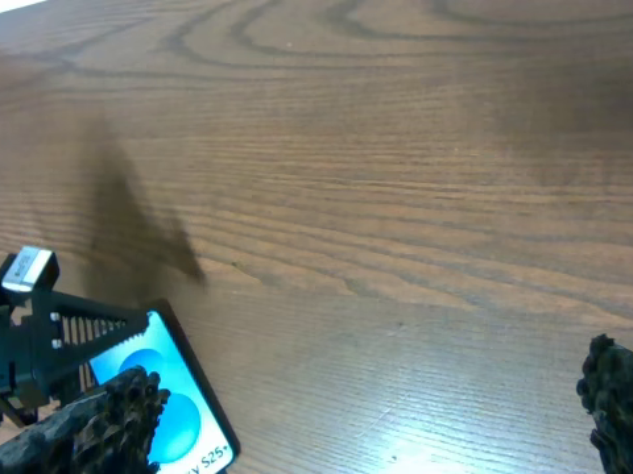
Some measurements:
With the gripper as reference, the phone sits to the left.
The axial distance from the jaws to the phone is 18.1 cm.
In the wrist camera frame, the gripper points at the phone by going down.
